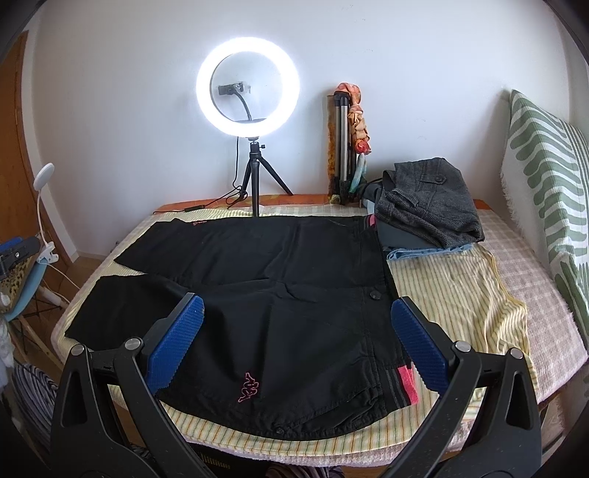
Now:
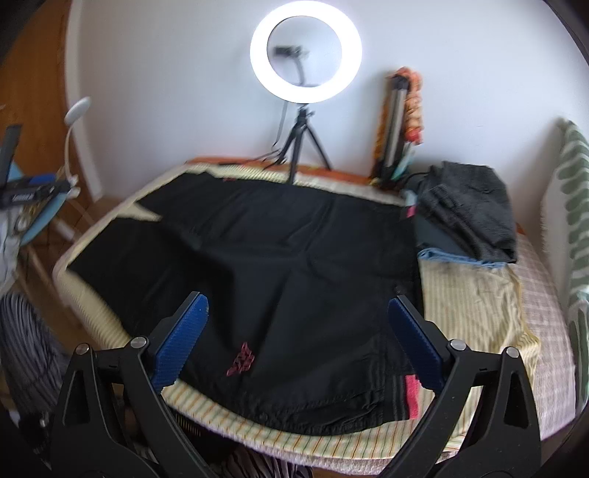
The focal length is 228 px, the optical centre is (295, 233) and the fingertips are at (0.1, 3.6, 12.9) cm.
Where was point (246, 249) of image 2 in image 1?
[229, 288]
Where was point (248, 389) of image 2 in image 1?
[261, 410]
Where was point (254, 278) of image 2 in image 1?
[242, 314]
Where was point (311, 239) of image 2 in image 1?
[286, 266]
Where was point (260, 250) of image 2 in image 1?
[242, 286]
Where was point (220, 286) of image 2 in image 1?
[214, 328]
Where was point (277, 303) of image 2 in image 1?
[267, 331]
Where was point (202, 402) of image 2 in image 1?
[224, 432]
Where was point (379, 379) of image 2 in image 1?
[373, 376]
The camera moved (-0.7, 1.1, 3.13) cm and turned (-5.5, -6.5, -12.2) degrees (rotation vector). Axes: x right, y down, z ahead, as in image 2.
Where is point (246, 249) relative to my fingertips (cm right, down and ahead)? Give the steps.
Same point in image 1: (229, 288)
Lens distortion: small
Corrected for the turn = (229, 288) rotated by (5.5, 6.5, 12.2) degrees = (250, 252)
Disparity in x = 250 - 246 = 4 px, too small to triangulate
Depth by eye ≈ 32.7 cm
Right of the camera = (x - centre x) × depth / focal length = (246 - 295) × 32.7 / 228 = -7.0 cm
Down from the camera = (y - centre y) × depth / focal length = (249 - 233) × 32.7 / 228 = 2.3 cm
Offset = (right, down, depth) - fingertips = (-7.0, 2.3, 32.7) - (0.1, 3.6, 12.9) = (-7.1, -1.3, 19.8) cm
Is that point where the fingertips would close? no
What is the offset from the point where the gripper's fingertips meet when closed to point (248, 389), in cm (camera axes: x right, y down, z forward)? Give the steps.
Same point in image 1: (261, 410)
Lens distortion: too large to triangulate
Depth by eye ≈ 18.3 cm
Right of the camera ≈ -4.6 cm
Down from the camera ≈ 15.5 cm
Offset = (right, down, depth) - fingertips = (-4.6, 15.5, 18.3) - (0.1, 3.6, 12.9) = (-4.7, 11.9, 5.4) cm
Is that point where the fingertips would close? no
